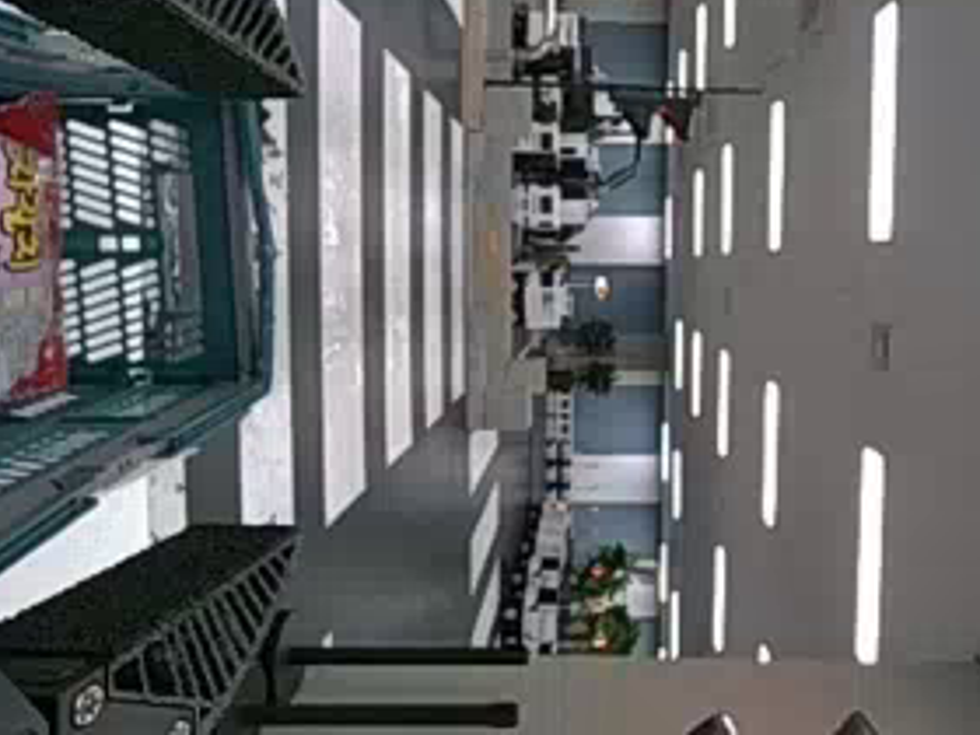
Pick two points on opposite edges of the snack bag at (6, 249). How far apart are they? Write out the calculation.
True size ≈ 16.6 cm
Opposite edges: (5, 107), (9, 401)
Size in the image = √((9 - 5)² + (401 - 107)²) = 294 px
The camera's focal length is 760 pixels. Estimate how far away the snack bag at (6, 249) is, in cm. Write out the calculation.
Distance = focal length · true size / size in the image = 760 · 16.6 / 294 = 42.9 cm
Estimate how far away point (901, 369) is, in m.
3.884
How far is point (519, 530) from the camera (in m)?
11.465
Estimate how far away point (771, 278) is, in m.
6.710
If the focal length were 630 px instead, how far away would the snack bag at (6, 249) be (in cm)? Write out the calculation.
Distance = focal length · true size / size in the image = 630 · 16.6 / 294 = 35.6 cm
